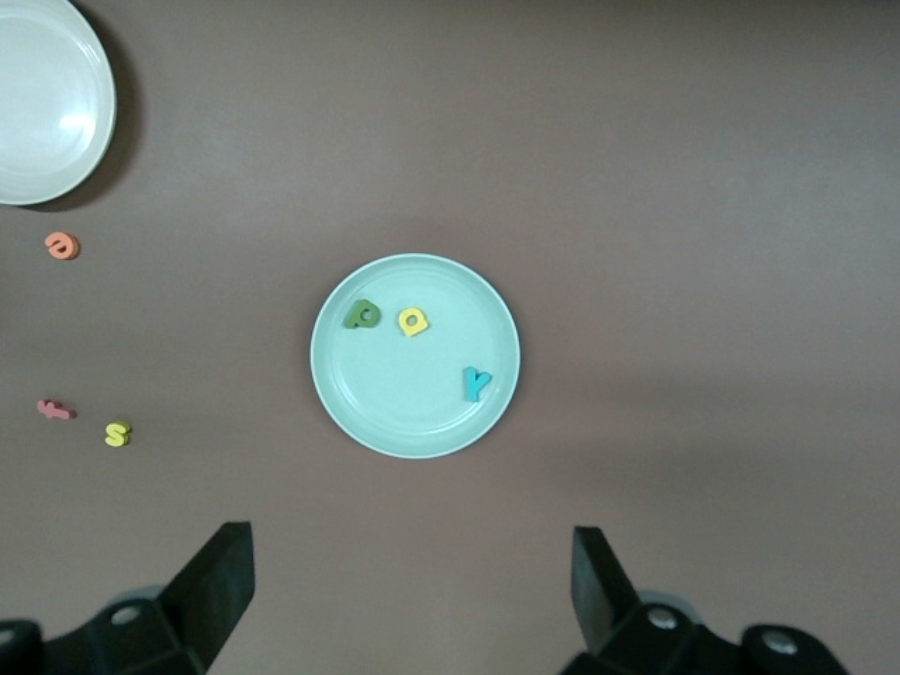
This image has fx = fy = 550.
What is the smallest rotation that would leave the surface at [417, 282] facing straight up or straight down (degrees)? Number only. 8
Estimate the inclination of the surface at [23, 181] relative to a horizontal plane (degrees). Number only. 23
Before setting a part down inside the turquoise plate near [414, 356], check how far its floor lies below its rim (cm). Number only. 2.1
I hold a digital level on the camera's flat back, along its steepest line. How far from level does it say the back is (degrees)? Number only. 9
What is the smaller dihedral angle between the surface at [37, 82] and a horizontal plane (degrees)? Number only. 3
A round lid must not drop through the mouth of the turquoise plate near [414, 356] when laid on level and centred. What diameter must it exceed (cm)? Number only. 18.9
